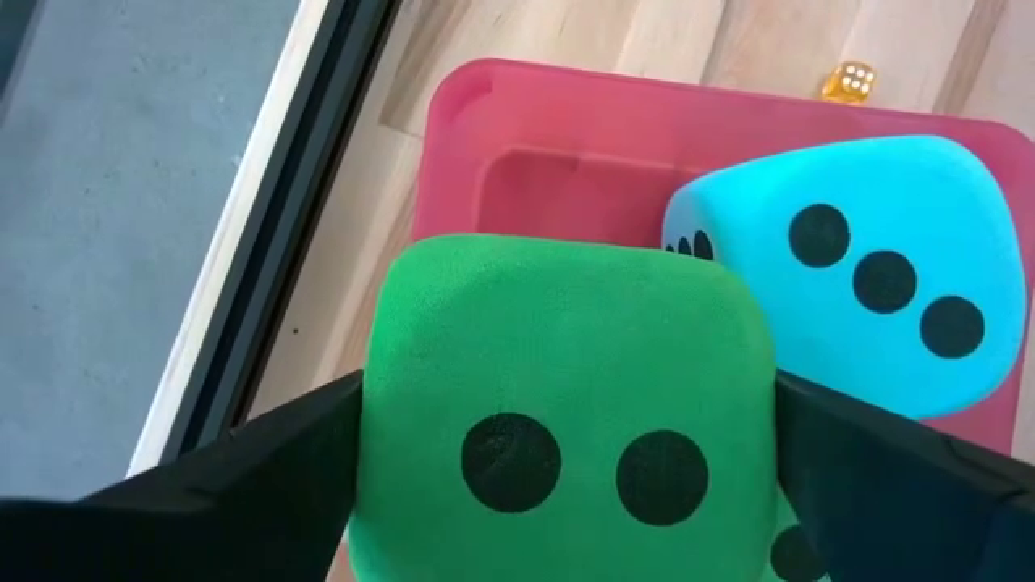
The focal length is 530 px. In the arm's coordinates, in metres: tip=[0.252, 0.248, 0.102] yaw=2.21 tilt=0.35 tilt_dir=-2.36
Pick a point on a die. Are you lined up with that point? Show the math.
Die: pixel (849, 81)
Going straight down, the gripper lands at: (570, 386)
Gap right in the image ≈ 0.117 m
Gap up in the image ≈ 0.106 m
Image right, in the arm's axes = (cos(yaw), sin(yaw)) = (cos(2.21), sin(2.21)) = (-0.597, 0.803)
Image up, in the arm's axes = (-sin(yaw), cos(yaw)) = (-0.803, -0.597)
Move = gap right × image right + gap up × image up = 0.117 × (-0.597, 0.803) + 0.106 × (-0.803, -0.597) = (-0.155, 0.031) m
New position = tip + move = (0.252, 0.248) + (-0.155, 0.031) = (0.097, 0.279) m
Distance to move = √((-0.155)² + 0.031²) = 0.158 m
Lined up (within 0.02 m)? 0.158 ≥ 0.02, so no
